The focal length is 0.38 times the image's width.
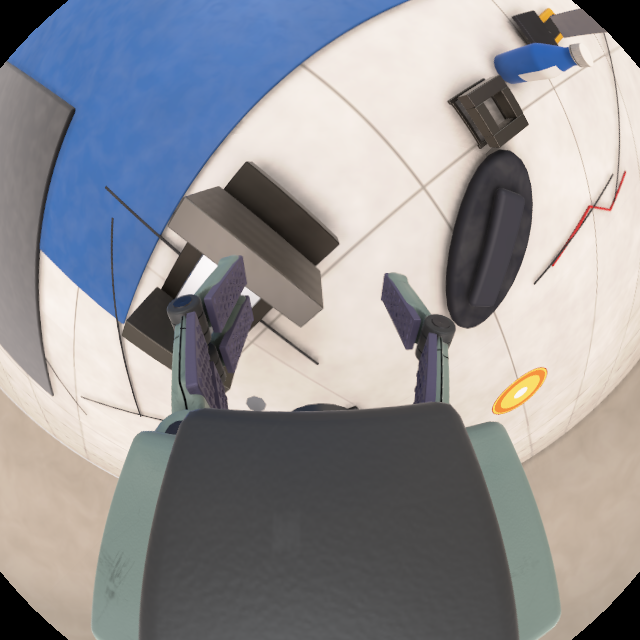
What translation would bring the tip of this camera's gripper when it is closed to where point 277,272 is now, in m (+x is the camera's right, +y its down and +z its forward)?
(-0.036, -0.031, 0.085)

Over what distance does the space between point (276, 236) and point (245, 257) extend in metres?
0.08

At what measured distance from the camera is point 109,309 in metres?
0.41

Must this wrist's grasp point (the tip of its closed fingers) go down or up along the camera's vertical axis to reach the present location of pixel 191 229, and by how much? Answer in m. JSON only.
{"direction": "up", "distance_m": 0.069}

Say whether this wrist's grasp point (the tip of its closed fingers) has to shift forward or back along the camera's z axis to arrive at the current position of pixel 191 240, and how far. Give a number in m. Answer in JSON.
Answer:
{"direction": "forward", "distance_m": 0.061}

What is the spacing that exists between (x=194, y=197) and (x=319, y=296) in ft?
0.52

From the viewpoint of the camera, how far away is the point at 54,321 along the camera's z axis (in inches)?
16.65

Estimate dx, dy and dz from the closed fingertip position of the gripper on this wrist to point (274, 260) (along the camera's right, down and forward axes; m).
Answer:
(-0.041, -0.045, 0.092)

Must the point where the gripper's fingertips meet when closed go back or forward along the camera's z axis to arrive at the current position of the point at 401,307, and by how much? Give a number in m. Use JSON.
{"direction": "back", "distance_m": 0.018}

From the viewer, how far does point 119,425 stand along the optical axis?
0.75m

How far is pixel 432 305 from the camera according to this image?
1.453ft

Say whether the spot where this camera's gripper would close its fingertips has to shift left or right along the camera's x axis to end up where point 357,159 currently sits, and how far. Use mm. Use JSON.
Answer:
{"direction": "right", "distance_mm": 55}

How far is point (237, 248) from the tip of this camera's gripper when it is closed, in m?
0.11

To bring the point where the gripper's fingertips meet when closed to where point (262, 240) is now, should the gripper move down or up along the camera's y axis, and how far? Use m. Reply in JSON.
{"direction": "up", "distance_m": 0.068}

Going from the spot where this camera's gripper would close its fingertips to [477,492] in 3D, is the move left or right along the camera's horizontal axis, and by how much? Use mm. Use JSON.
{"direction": "right", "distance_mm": 16}

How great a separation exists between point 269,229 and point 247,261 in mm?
81

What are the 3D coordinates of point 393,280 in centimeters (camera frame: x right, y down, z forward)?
(4.0, -2.2, 12.9)

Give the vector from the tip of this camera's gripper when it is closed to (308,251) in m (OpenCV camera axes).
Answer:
(-0.013, -0.078, 0.179)

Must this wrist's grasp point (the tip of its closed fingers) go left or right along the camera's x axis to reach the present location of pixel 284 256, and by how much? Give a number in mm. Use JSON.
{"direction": "left", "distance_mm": 35}

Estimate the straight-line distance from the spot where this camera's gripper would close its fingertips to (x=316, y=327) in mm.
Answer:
333
